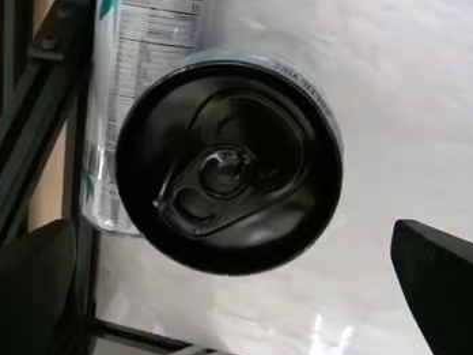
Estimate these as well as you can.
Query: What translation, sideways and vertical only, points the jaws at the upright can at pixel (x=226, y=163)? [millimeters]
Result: Left: 1 millimeter; up: 19 millimeters
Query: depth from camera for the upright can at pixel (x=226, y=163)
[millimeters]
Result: Approx. 105 millimeters
